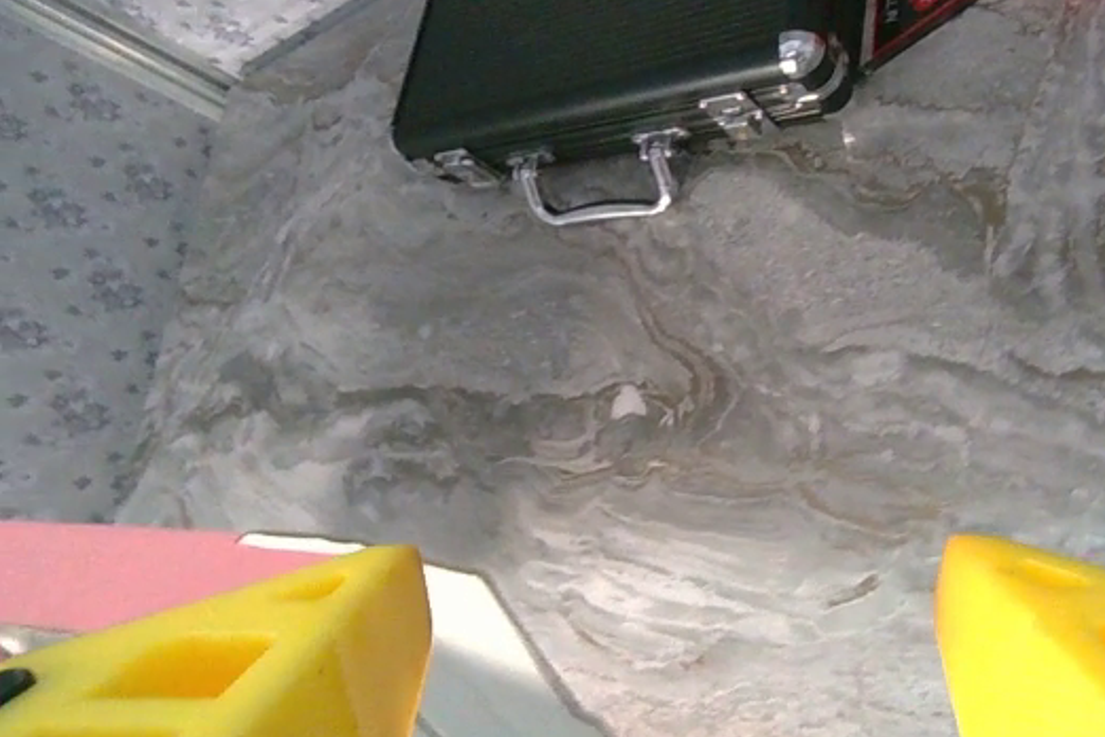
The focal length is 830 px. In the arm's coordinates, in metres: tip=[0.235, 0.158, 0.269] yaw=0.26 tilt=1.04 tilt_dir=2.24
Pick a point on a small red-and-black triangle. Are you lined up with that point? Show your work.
Small red-and-black triangle: pixel (921, 1)
Going straight down, the gripper lands at: (1103, 646)
Offset right in the picture ≈ -0.012 m
Offset up in the picture ≈ 0.289 m
Picture right, in the arm's axes = (cos(yaw), sin(yaw)) = (cos(0.26), sin(0.26)) = (0.966, 0.257)
Picture up, in the arm's axes = (-sin(yaw), cos(yaw)) = (-0.257, 0.966)
Move = offset right * picture right + offset up * picture up = -0.012 * (0.966, 0.257) + 0.289 * (-0.257, 0.966) = (-0.086, 0.276) m
Goal = tip + move = (0.235, 0.158) + (-0.086, 0.276) = (0.149, 0.434) m
Distance to move = sqrt((-0.086)^2 + 0.276^2) = 0.289 m
Lined up (within 0.02 m)? 0.289 >= 0.02, so no
